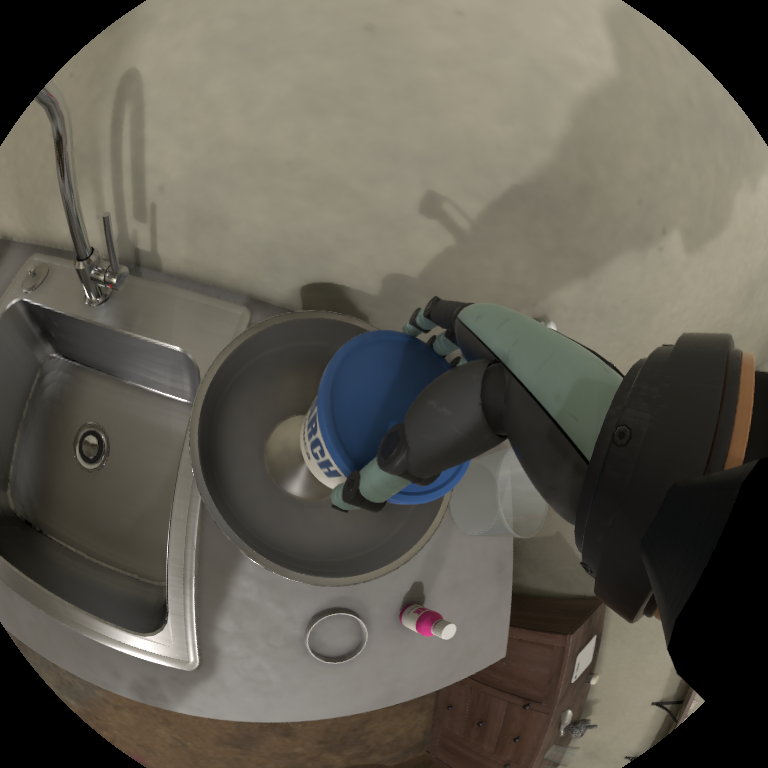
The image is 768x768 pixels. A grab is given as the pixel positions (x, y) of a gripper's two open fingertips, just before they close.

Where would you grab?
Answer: [[412, 639], [452, 614]]

